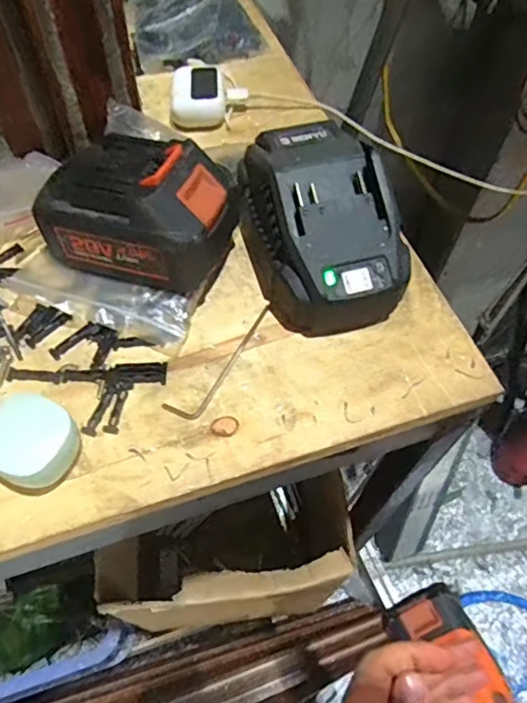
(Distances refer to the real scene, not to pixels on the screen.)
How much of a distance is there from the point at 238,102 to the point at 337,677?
3.838ft

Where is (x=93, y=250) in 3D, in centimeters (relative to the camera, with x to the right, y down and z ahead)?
(-10.4, -6.2, 32.8)

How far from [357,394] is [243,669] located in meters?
0.982

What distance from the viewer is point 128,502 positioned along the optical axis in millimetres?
280

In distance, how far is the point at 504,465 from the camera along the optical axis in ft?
4.698

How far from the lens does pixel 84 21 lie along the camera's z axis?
33.1 cm

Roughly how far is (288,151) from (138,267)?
11.9 cm

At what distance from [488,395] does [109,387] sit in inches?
8.87

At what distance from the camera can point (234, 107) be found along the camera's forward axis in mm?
453

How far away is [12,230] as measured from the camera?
1.221 feet

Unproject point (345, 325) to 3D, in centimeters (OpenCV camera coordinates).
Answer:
(5.2, -1.6, 34.2)

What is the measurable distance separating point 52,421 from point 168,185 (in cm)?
14.3

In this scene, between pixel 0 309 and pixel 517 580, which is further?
pixel 517 580

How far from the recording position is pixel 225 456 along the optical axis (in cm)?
29.4

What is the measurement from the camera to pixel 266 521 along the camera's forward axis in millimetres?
877

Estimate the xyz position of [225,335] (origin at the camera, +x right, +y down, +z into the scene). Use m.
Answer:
(-0.024, -0.010, 0.338)

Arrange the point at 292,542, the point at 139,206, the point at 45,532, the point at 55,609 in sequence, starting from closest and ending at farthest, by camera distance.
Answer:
1. the point at 45,532
2. the point at 139,206
3. the point at 55,609
4. the point at 292,542

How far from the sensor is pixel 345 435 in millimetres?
303

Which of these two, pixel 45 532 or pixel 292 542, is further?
pixel 292 542

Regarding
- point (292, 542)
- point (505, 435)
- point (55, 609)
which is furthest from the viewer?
point (505, 435)

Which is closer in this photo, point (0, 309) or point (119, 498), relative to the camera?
point (119, 498)

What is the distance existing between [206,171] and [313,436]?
16.8cm

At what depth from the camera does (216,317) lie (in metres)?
0.345
